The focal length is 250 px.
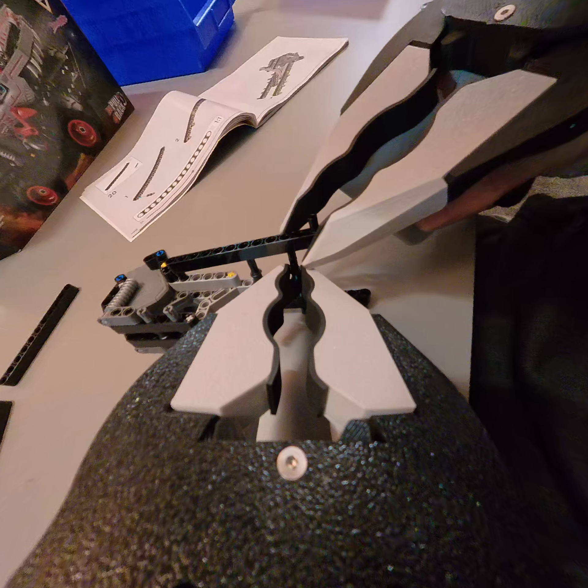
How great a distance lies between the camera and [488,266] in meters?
0.167

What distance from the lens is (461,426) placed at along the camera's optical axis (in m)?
0.060

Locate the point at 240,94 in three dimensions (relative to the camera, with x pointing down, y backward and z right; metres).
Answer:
(-0.261, -0.323, -0.070)

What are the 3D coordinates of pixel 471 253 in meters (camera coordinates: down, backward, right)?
(-0.028, -0.169, 0.121)

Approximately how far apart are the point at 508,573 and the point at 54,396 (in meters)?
0.256

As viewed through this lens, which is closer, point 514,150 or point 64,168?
point 514,150

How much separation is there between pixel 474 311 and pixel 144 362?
0.749ft

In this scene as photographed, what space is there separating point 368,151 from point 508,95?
0.174 ft

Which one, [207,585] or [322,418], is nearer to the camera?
[207,585]

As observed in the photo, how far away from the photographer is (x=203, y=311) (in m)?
0.139

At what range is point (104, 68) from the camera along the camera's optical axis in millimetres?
323

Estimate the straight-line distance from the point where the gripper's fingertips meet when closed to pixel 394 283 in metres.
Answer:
0.072

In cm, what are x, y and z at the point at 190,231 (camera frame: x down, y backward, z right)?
(-5.8, -23.2, -9.7)

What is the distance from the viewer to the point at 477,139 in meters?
0.084

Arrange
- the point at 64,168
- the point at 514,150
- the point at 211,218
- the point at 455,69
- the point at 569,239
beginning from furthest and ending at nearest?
the point at 64,168 → the point at 211,218 → the point at 569,239 → the point at 455,69 → the point at 514,150

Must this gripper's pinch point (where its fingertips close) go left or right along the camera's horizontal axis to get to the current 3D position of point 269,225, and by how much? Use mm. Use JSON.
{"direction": "left", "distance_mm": 22}

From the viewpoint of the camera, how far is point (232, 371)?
0.074 m

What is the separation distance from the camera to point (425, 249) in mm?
179

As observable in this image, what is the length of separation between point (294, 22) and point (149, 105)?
0.274 m

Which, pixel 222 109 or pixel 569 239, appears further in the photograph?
pixel 222 109

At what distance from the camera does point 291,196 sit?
22.8 centimetres

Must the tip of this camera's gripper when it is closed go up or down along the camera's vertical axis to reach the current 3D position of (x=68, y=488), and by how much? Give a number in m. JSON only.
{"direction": "down", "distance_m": 0.134}

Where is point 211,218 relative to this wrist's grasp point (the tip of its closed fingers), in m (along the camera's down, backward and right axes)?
(-0.057, -0.082, -0.078)

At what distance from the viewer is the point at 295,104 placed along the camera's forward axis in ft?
0.967

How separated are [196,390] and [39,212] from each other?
1.161ft

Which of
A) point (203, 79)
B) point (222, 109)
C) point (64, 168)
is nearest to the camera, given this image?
point (222, 109)
